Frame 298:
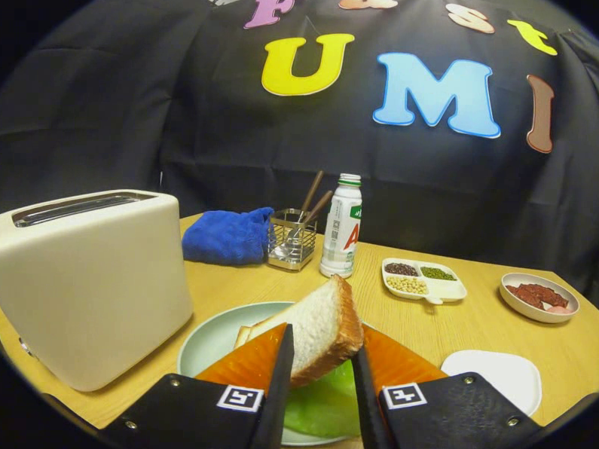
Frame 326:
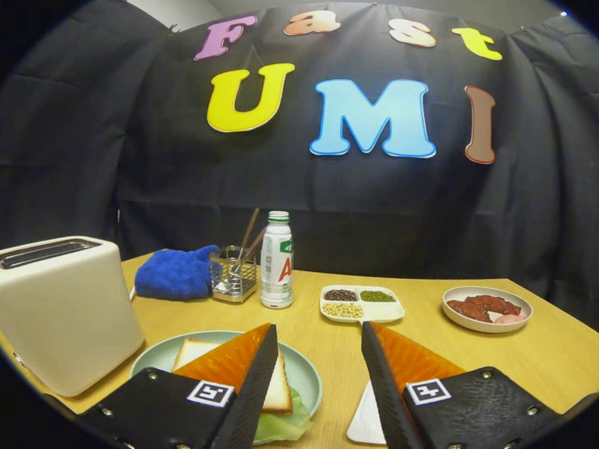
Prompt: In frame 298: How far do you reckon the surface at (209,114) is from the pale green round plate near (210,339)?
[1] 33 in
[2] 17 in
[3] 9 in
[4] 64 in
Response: 1

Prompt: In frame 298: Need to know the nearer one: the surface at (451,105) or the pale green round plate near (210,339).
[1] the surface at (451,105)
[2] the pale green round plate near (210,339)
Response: 2

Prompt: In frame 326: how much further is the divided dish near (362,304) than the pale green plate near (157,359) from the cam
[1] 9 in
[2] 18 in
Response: 1

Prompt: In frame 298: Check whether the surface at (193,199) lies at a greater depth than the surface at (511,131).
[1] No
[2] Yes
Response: 2

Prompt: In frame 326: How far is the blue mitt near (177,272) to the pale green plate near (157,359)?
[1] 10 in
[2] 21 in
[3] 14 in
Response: 1

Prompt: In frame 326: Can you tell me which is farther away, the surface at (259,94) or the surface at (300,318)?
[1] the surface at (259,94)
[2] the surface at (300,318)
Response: 1

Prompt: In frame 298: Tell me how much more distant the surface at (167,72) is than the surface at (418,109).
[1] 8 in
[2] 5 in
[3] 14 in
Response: 1

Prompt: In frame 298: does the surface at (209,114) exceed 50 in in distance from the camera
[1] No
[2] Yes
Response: 1

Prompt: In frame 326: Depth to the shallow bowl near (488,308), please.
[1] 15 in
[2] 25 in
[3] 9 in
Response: 1

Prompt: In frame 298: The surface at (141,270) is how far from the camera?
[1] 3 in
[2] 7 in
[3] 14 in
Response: 2

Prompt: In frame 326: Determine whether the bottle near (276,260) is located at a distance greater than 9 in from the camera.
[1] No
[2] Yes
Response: 2

